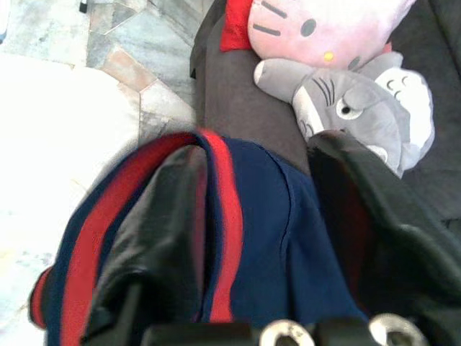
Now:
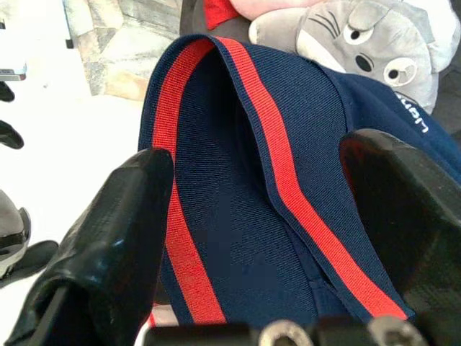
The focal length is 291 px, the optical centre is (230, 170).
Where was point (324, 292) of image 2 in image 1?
out of view
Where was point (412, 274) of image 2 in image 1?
on the gripper
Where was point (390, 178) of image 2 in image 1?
on the gripper
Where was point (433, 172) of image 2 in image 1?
on the gripper
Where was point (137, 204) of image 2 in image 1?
on the gripper
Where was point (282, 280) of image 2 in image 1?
out of view
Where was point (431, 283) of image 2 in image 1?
on the gripper
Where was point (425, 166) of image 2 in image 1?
on the gripper
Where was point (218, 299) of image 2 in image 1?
out of view
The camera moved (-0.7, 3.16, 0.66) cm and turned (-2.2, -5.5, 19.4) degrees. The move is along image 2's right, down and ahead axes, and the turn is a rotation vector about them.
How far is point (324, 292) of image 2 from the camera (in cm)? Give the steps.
In image 1: out of view, so can't triangulate
Depth ≈ 12.2 cm
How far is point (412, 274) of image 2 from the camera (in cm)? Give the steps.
In image 1: it moves with the camera, so can't triangulate
Depth ≈ 6.7 cm
